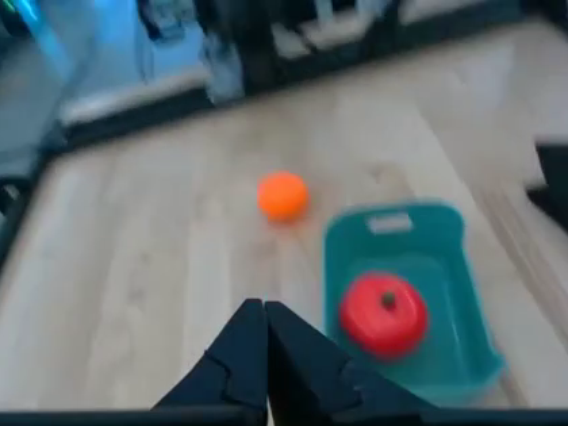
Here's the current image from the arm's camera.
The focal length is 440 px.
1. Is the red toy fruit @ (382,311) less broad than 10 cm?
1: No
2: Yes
2: Yes
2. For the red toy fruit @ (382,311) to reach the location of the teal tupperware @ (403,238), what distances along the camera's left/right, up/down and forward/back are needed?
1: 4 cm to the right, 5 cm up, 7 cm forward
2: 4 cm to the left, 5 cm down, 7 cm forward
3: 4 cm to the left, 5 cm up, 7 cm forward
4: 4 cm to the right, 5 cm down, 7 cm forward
1: 4 cm to the right, 5 cm up, 7 cm forward
